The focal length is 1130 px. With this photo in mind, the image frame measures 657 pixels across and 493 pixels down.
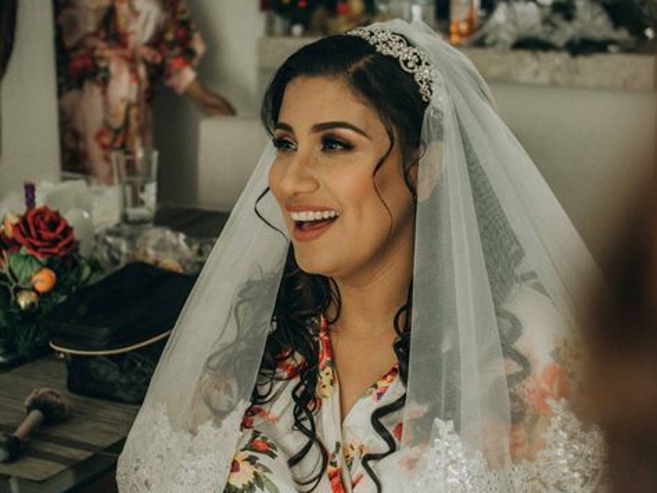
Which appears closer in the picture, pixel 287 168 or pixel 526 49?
pixel 287 168

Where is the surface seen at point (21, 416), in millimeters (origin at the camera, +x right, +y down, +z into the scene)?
(-471, 261, 1722)

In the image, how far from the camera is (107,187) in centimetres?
262

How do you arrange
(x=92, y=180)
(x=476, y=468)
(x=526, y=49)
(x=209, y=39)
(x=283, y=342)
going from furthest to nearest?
(x=209, y=39) > (x=526, y=49) > (x=92, y=180) > (x=283, y=342) > (x=476, y=468)

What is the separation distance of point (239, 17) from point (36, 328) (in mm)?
3009

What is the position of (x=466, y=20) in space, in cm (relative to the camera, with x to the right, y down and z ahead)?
(53, -88, 437)

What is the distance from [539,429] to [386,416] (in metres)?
0.22

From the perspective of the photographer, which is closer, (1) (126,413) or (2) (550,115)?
(1) (126,413)

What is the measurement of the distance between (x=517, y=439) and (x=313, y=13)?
129 inches

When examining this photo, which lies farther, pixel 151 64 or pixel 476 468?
pixel 151 64

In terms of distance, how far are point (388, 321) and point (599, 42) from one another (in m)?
2.52

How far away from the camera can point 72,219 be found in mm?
2329

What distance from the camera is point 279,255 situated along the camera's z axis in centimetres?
178

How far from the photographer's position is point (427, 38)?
1.69 metres

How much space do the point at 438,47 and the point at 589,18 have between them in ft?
8.19

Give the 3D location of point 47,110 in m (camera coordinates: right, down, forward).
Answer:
(-0.97, -0.47, 3.86)

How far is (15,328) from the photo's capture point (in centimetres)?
197

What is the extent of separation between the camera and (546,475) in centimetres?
150

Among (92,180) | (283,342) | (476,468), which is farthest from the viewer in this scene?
(92,180)

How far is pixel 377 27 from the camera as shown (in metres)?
1.71

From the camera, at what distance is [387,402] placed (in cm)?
162

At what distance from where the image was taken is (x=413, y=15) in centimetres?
436

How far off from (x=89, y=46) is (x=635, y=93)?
6.39 ft
